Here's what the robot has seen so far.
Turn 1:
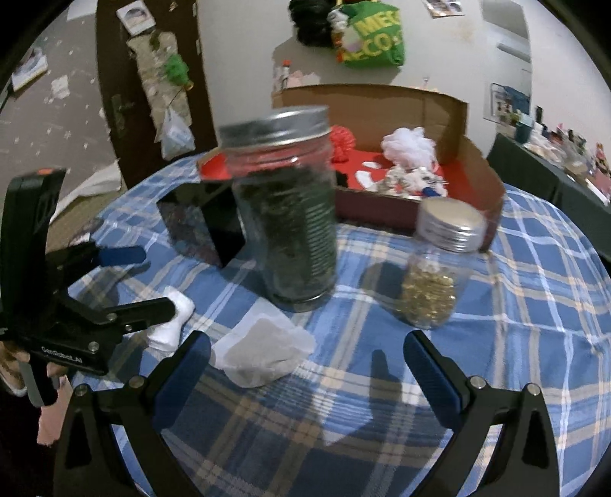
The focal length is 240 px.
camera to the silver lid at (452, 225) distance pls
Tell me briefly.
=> Roughly 0.099 m from the viewpoint.
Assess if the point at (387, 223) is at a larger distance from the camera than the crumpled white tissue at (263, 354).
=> Yes.
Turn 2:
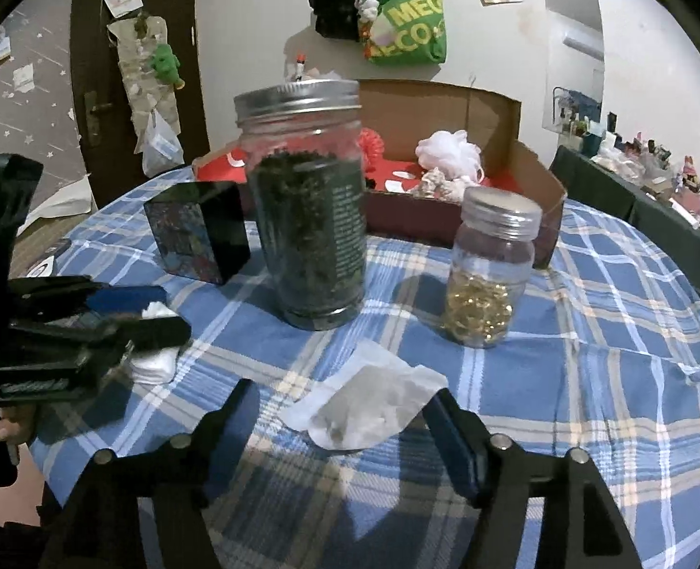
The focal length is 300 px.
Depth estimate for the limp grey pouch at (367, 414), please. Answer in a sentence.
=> It's roughly 0.106 m from the lens.
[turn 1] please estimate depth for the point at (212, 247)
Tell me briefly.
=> About 0.190 m.
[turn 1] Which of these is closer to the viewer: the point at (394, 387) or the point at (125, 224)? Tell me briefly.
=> the point at (394, 387)
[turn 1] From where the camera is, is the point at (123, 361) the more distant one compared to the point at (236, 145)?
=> Yes.
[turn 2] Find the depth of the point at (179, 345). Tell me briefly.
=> Around 0.141 m.
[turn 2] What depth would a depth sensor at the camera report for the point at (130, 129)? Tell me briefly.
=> 0.936 m from the camera.
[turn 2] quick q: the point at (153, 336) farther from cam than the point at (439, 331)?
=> No.
